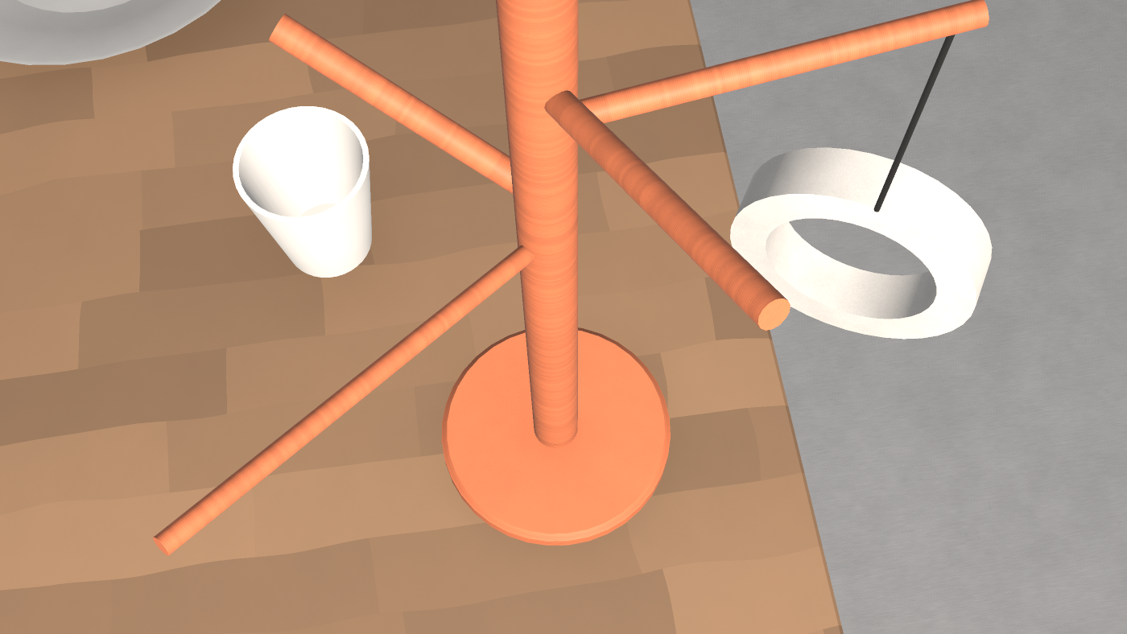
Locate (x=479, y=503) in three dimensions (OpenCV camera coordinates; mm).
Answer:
(-42, 93, 634)

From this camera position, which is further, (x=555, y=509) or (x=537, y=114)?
(x=555, y=509)

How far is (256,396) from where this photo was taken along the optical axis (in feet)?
2.213

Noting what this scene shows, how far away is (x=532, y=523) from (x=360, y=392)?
0.765 ft

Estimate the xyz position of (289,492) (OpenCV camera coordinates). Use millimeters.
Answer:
(-140, 90, 652)

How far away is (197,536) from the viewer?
64.3cm

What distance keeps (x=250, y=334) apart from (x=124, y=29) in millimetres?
215

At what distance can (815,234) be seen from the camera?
5.339 ft

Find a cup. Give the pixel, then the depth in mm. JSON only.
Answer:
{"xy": [309, 182], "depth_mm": 701}

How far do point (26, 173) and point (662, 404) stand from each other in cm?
39.0

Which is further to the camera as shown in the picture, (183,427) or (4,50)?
(4,50)

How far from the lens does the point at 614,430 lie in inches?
25.57

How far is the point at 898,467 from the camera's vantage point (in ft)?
4.904

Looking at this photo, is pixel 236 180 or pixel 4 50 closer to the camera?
pixel 236 180

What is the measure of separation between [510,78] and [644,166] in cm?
5.4

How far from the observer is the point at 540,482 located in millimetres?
638

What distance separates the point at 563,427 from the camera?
62.1 centimetres

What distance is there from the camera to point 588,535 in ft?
2.064
